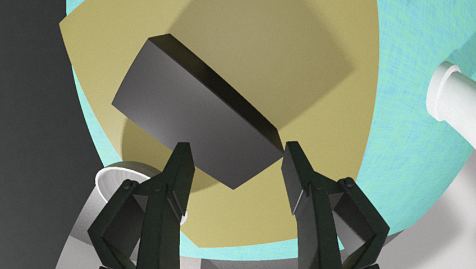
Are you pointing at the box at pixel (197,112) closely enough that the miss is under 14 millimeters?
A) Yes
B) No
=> B)
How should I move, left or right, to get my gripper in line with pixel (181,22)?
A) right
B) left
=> B)
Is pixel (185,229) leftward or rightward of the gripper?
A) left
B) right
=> A)
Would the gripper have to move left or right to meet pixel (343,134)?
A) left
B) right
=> B)
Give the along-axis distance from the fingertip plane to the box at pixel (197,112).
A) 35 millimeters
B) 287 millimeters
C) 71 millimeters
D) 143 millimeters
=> A)
